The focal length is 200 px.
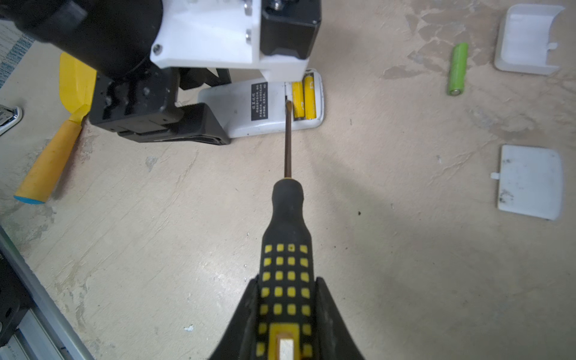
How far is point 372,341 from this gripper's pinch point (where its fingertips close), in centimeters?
10.8

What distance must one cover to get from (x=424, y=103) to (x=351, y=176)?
3.52 inches

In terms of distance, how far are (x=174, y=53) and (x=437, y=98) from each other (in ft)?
0.68

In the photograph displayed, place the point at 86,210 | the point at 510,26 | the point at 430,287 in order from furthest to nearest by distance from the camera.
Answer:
the point at 86,210
the point at 510,26
the point at 430,287

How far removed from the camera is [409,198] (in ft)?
0.55

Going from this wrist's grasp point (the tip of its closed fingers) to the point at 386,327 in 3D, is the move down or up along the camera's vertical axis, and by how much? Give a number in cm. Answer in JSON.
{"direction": "down", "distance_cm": 5.4}

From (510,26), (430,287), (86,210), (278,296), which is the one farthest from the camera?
(86,210)

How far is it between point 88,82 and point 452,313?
46.6 cm

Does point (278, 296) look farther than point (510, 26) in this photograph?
No

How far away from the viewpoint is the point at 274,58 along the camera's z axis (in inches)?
4.68

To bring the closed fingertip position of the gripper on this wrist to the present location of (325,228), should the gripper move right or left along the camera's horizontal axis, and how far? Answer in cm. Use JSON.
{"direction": "right", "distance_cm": 3.6}

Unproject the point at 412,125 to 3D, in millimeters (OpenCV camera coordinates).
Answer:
(112, -43, 179)

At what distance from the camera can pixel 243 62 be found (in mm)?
112

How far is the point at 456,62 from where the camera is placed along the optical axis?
17.5cm

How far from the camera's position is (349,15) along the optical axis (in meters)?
0.22

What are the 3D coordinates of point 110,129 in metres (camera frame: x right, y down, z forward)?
(-0.116, -0.030, 0.134)

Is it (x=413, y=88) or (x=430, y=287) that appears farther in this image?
(x=413, y=88)

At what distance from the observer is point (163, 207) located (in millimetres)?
219

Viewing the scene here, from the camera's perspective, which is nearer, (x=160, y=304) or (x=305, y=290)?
(x=305, y=290)

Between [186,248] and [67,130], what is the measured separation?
0.23 metres

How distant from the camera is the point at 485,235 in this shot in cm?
15.0

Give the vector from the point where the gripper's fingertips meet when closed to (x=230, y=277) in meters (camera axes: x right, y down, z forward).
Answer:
(-0.049, 0.035, 0.092)

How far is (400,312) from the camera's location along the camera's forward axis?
5.95 inches

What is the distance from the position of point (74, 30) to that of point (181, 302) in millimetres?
200

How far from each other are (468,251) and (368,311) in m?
0.08

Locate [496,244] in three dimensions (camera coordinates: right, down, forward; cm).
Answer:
(15.4, 4.6, 14.7)

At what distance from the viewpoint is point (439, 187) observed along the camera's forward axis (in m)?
0.16
